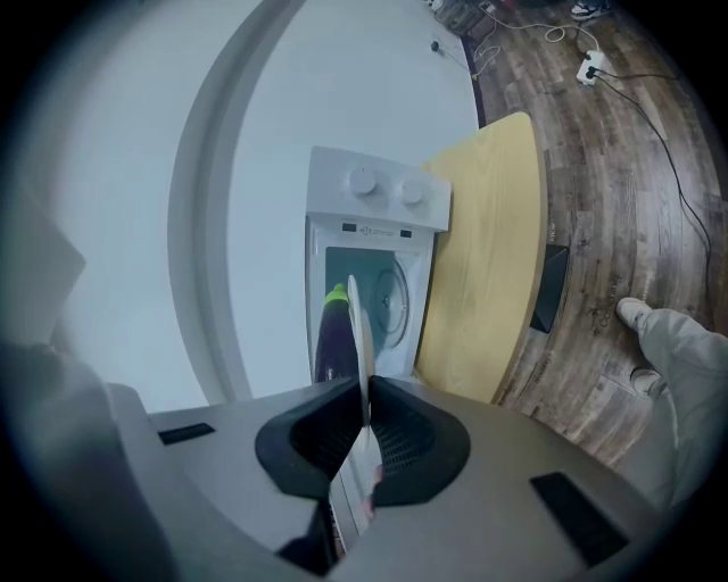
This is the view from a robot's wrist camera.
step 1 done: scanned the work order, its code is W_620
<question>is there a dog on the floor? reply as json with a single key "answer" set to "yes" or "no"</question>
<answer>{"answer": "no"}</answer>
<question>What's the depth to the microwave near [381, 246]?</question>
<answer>28.7 cm</answer>
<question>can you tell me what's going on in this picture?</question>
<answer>a fisheye view past a gripper shows a white microwave on a light wooden table with a purple, green-tipped item by its opening, and a person's legs and some cables on the wood-look floor to the right.</answer>
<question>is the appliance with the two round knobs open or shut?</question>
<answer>it's open</answer>
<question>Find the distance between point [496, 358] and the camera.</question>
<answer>21.2 cm</answer>
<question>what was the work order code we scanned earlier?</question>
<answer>the work order code was W_620.</answer>
